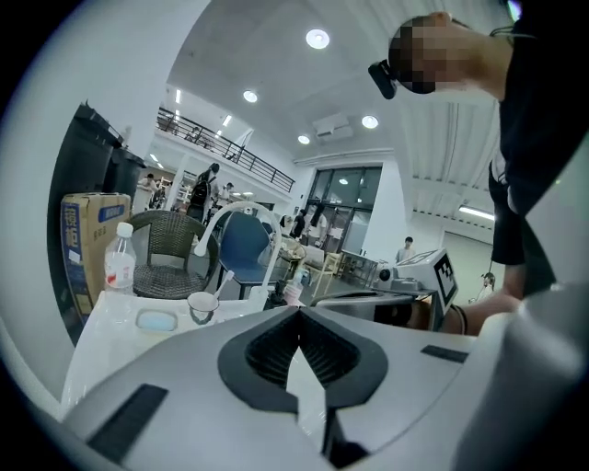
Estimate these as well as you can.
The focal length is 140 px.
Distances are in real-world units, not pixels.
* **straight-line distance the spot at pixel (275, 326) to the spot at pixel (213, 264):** 0.78 metres
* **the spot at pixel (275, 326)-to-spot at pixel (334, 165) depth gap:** 5.38 metres
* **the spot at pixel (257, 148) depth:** 5.22 metres
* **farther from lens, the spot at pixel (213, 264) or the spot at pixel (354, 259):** the spot at pixel (354, 259)
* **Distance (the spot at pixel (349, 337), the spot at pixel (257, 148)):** 6.63 metres
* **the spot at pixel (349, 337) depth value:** 0.06 metres
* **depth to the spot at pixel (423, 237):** 3.06 metres
